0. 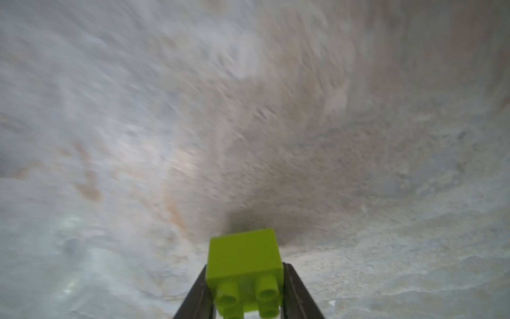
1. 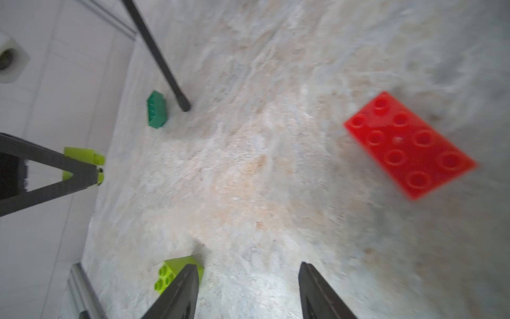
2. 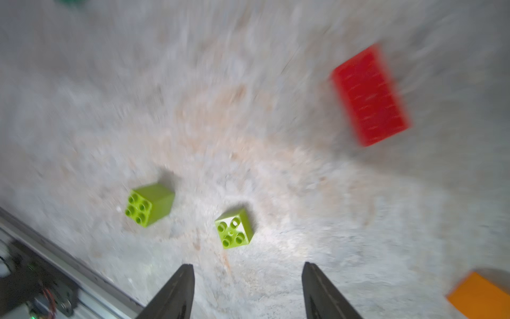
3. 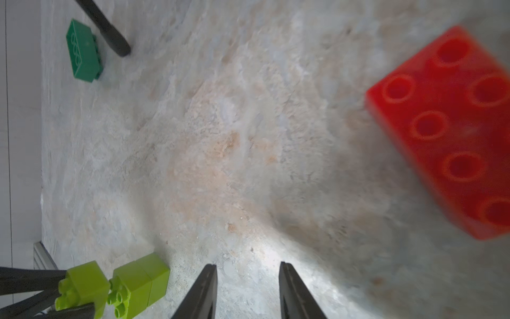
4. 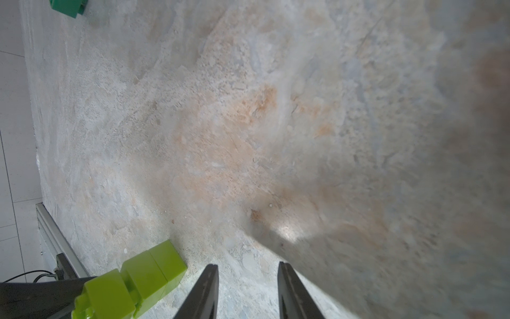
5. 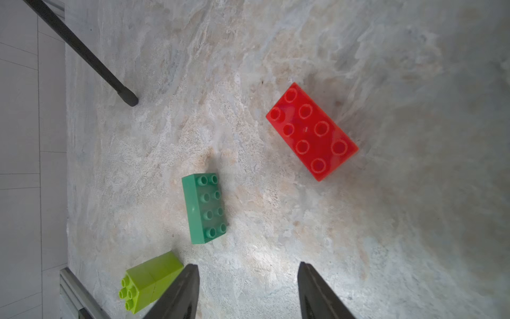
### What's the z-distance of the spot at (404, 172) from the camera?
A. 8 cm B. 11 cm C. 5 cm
B

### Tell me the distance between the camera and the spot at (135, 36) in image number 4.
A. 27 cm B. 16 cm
B

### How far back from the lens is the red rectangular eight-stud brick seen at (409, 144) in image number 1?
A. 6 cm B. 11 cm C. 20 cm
B

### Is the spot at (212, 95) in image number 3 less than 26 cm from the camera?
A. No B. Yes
B

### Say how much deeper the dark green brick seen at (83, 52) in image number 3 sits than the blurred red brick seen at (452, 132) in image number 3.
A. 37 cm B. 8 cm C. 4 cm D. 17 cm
D

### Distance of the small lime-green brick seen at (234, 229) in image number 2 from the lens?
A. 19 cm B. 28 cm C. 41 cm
A

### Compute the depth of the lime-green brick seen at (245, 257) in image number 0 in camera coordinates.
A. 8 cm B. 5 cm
A

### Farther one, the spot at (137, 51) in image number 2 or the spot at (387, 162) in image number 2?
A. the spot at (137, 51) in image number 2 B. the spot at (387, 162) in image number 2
A

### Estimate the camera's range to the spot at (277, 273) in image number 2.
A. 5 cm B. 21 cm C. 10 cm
B

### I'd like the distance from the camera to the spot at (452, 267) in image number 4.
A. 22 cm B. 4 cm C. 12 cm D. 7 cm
D

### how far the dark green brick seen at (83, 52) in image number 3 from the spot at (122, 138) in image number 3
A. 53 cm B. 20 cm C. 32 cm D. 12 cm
D

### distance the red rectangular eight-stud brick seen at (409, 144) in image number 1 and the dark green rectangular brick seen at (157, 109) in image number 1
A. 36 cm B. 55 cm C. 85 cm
A

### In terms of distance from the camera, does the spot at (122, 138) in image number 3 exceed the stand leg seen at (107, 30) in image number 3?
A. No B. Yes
B

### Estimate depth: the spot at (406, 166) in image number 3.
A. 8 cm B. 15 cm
A

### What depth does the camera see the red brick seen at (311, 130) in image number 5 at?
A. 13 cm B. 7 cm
A

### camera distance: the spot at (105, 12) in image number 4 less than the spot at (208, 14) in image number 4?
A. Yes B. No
B

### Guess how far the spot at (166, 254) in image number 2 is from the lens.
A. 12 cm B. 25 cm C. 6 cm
B

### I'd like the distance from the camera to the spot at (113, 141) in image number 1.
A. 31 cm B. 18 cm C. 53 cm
C

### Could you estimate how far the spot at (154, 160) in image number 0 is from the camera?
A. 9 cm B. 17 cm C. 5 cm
A

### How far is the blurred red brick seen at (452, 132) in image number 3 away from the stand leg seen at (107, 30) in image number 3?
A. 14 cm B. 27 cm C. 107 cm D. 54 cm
B

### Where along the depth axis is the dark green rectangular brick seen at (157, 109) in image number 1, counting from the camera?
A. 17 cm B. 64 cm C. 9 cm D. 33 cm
D

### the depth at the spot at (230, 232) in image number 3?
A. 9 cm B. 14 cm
B

